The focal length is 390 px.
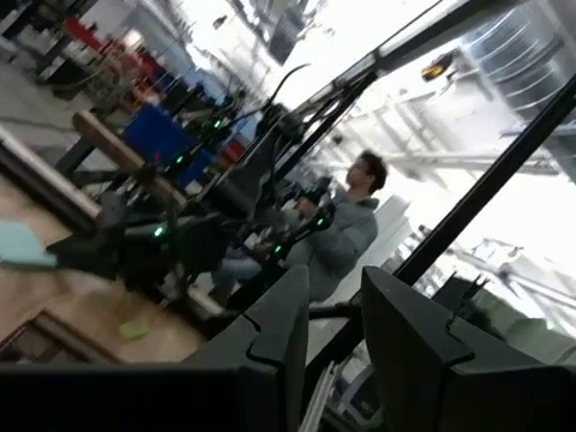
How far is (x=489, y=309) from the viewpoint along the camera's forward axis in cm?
291.8

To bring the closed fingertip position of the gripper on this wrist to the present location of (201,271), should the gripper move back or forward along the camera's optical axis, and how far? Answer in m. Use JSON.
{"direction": "forward", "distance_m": 0.456}

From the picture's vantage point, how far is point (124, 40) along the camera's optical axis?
16.945 feet

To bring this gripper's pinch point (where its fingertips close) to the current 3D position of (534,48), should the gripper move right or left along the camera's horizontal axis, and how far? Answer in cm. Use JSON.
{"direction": "right", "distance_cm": 145.1}

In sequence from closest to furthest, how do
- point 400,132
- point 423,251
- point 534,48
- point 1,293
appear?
point 1,293 < point 423,251 < point 534,48 < point 400,132

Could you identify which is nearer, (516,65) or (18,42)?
(516,65)

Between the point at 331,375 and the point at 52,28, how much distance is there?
5.965 m

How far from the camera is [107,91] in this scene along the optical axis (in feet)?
16.900

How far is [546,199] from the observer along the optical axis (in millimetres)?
3402

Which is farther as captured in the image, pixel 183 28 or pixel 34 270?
pixel 183 28

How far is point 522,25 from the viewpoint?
85.86 inches

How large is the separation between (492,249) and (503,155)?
4.027 m

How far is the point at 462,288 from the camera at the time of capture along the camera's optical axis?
3.232m

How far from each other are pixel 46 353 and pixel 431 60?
3.825 m

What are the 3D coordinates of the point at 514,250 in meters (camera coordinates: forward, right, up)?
(4.080, 2.456, -0.372)

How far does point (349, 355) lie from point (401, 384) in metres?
0.737

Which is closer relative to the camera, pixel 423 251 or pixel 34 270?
pixel 34 270

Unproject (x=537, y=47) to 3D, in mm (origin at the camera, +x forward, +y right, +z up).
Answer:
(2221, 1476, 999)

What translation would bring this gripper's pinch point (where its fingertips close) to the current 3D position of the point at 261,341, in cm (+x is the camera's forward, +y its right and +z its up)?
(-4.5, -2.0, -0.1)

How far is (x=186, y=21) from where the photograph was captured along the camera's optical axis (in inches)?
205.13

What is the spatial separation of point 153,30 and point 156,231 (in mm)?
5488

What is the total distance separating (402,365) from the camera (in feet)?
0.241

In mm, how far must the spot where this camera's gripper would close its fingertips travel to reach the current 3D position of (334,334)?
688

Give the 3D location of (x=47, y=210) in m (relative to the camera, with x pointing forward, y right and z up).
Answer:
(0.639, -0.385, 0.008)

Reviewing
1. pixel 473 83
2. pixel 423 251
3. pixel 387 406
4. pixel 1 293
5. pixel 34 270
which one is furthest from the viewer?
pixel 473 83

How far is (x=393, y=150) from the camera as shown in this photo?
5.174m

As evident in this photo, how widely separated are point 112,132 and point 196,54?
392.9 cm
